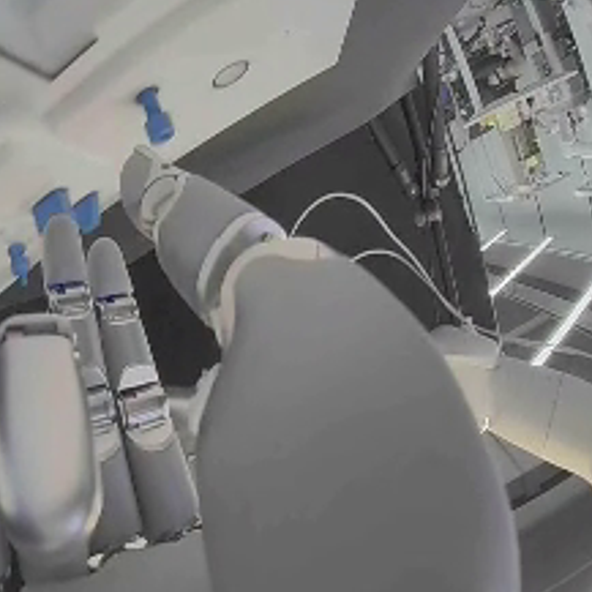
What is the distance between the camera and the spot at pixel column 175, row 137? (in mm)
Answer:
235 mm.
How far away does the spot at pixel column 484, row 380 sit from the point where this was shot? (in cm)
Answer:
46 cm.
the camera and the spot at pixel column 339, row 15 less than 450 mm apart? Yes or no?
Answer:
Yes.
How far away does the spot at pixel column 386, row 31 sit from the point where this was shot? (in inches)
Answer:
11 in.
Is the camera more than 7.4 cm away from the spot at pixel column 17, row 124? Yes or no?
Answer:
Yes.
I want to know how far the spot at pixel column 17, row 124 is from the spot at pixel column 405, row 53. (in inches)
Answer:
15 in.
